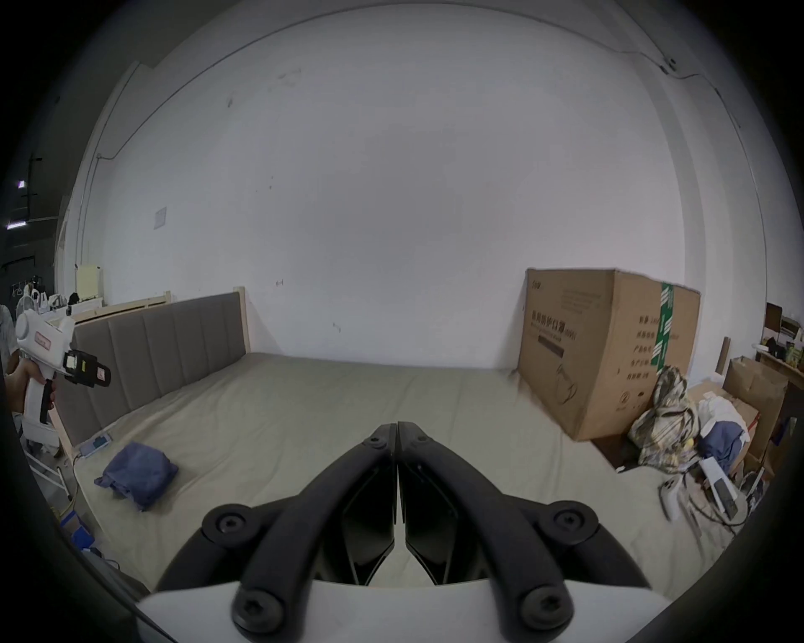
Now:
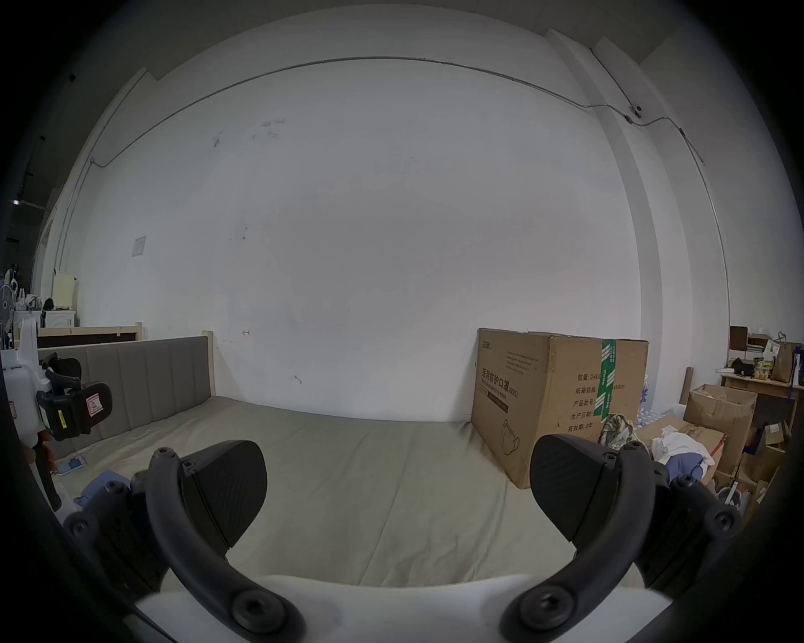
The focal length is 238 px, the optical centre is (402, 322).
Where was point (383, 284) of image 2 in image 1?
[424, 221]
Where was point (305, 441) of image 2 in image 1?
[347, 389]
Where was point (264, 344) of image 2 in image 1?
[299, 293]
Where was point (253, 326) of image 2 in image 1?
[287, 276]
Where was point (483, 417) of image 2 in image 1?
[531, 364]
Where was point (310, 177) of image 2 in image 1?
[336, 120]
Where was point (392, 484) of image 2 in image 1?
[443, 433]
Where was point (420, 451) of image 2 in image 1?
[469, 398]
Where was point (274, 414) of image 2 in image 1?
[312, 365]
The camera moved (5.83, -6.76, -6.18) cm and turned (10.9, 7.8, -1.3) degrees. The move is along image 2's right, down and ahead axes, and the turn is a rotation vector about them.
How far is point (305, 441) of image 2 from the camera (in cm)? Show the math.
In image 1: (347, 389)
Lens distortion: too large to triangulate
Depth ≈ 82.6 cm
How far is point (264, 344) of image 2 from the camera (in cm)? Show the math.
In image 1: (299, 293)
Lens distortion: too large to triangulate
Depth ≈ 114.4 cm
